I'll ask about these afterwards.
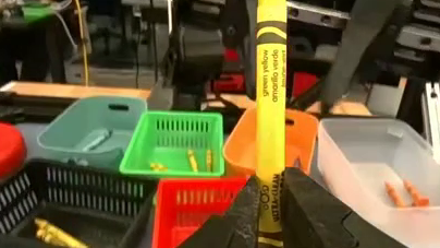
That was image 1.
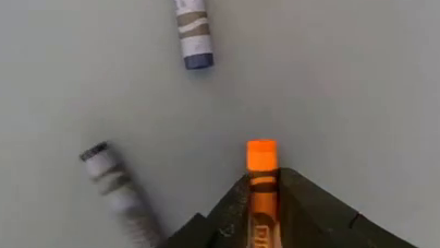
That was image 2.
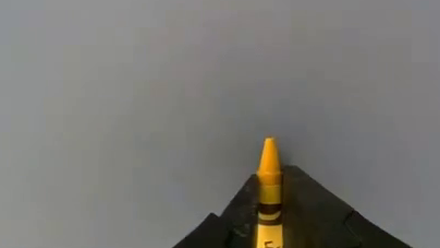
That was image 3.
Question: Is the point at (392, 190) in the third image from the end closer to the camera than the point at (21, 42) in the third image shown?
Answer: no

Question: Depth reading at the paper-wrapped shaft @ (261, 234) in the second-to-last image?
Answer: 0.099 metres

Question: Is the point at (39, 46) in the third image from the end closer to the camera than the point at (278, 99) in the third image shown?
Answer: no

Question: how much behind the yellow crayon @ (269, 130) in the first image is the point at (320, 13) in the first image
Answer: 0.118 metres

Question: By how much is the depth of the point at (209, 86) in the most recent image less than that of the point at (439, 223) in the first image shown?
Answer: 0.228 metres

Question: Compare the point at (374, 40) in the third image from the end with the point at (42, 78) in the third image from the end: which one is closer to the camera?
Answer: the point at (374, 40) in the third image from the end

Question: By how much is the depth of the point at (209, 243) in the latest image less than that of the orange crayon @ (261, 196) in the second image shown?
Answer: 0.036 metres

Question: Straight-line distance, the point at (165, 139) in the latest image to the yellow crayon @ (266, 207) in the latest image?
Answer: 0.038 metres

